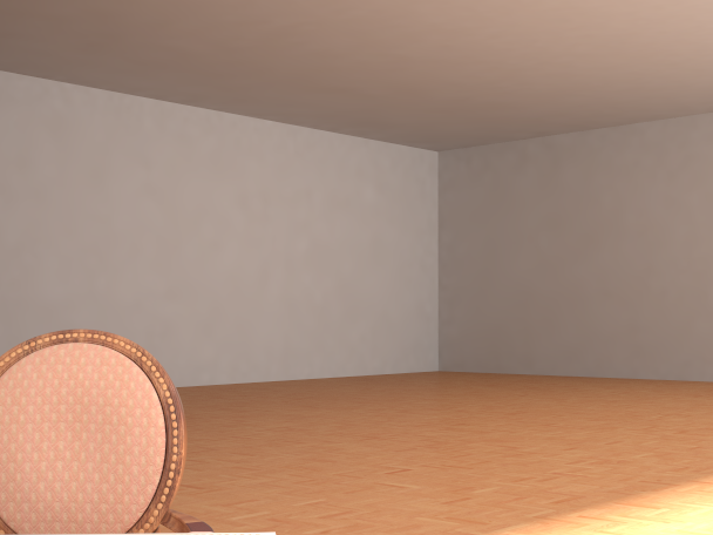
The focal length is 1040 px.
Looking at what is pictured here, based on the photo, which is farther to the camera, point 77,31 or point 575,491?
point 77,31

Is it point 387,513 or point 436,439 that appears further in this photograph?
point 436,439

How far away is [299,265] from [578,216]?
466 cm

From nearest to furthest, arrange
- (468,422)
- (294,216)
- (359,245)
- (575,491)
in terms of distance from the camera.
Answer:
(575,491) → (468,422) → (294,216) → (359,245)

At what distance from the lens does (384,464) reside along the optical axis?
22.1ft

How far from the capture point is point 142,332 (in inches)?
558

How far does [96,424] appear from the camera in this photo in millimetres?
1750

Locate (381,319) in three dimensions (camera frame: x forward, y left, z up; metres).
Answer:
(17.89, -0.43, -0.90)

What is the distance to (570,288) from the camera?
56.6 feet

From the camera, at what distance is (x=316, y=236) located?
16.8 m

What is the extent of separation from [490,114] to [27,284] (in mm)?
7190

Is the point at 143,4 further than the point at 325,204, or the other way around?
the point at 325,204

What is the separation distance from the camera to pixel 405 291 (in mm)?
18381

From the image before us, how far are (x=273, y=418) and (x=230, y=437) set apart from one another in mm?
1624

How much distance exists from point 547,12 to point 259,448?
18.3 ft

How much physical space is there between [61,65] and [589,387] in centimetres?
805

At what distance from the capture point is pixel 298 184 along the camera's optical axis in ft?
54.2

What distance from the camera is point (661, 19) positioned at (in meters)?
10.9

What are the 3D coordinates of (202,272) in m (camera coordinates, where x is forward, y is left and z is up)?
(15.00, 2.23, -0.08)

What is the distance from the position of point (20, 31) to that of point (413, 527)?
8309mm

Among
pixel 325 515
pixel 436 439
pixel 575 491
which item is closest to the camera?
pixel 325 515

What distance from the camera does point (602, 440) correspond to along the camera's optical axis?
8.06 m

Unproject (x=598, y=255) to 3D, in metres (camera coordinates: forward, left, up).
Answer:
(16.93, -3.90, 0.19)
